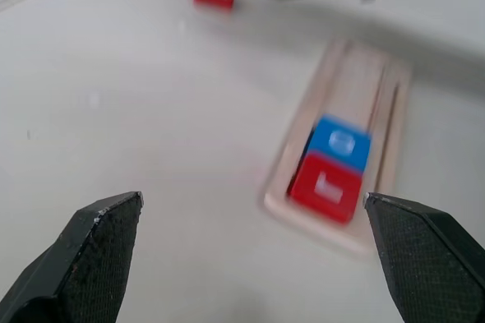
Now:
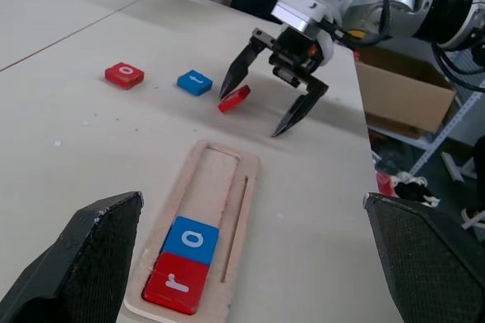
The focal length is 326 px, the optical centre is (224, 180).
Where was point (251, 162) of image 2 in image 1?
[401, 68]
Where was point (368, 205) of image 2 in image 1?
on the gripper
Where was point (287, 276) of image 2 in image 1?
[449, 201]
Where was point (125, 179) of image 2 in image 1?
[259, 70]
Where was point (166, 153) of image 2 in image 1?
[301, 48]
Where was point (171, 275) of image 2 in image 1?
[320, 177]
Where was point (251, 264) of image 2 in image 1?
[405, 180]
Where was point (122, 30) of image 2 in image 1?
out of view
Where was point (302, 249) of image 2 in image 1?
[465, 174]
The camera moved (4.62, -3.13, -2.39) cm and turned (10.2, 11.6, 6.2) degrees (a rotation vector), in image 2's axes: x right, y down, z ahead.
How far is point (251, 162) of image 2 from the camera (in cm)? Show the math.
Same point in image 1: (401, 68)
Lens distortion: small
Corrected for the turn = (401, 68) rotated by (-10.2, -11.6, -6.2) degrees = (309, 123)
Disparity in x = 309 − 251 = 58 px
Pixels from centre = 309 − 224 = 85 px
Depth = (focal length × move right − pixels from centre × move ahead) ÷ disparity = (326 × 4.62 − 85 × (-2.39)) ÷ 58 = (1506.12 − (-203.15)) ÷ 58 = 1709.27 ÷ 58 = 29.5 cm
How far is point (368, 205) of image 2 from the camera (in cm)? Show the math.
Same point in image 1: it moves with the camera, so can't triangulate
Depth ≈ 10.1 cm
